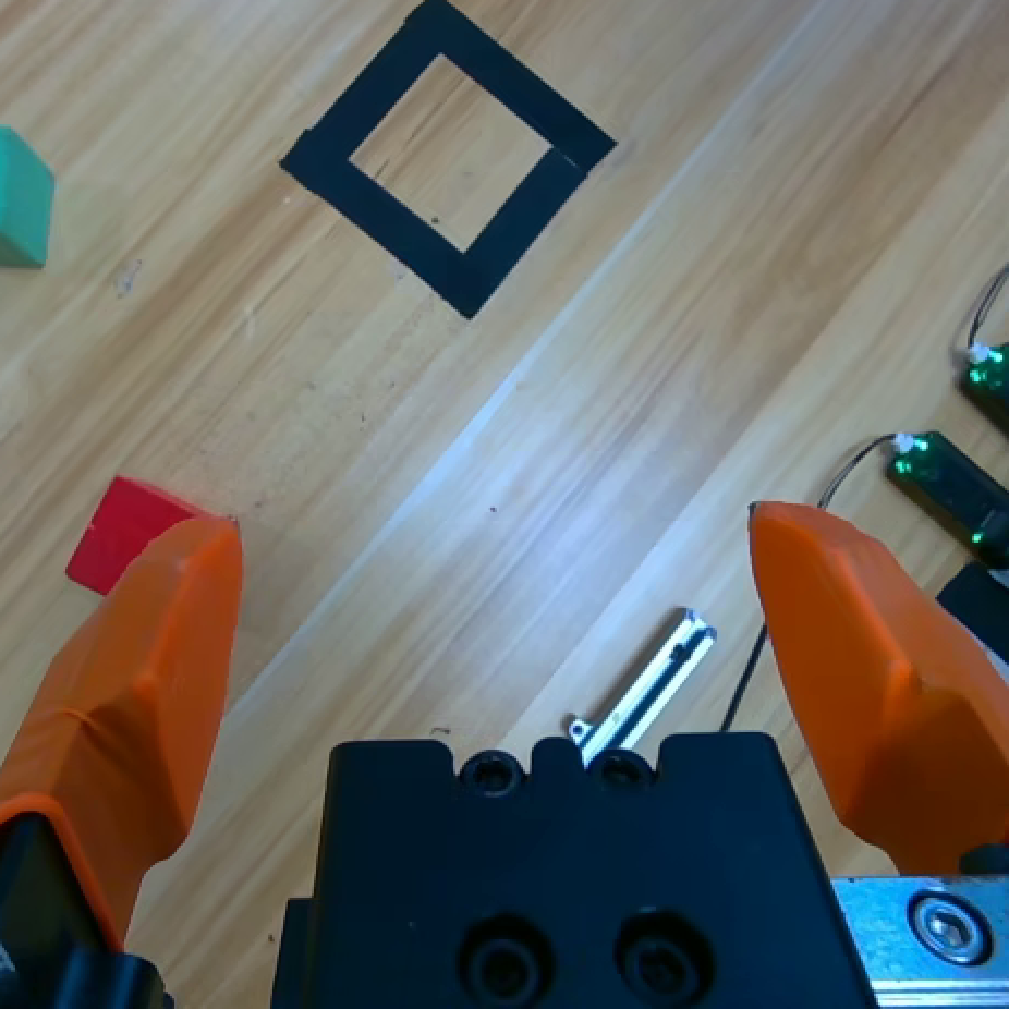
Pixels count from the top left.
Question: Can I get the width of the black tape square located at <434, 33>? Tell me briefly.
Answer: Around 4.0 inches across.

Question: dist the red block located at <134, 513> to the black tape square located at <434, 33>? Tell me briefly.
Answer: ~9.3 inches

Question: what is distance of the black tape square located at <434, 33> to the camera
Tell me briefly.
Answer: Looks like 14.3 inches.

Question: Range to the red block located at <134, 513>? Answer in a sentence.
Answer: It's 11.9 inches away.

